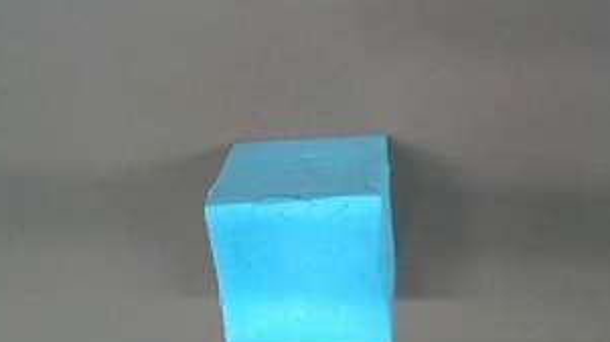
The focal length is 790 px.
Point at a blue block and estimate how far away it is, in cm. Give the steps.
Location: (298, 211)
Endpoints: (213, 250), (391, 241)
Span in the image = √((391 − 213)² + (250 − 241)²) = 178 px
True span ≈ 6.1 cm
Depth = focal length × true span ÷ span in the image = 790 × 6.1 ÷ 178 = 27.1 cm
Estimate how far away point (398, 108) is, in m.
0.312
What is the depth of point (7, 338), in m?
0.355
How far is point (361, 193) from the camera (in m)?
0.264
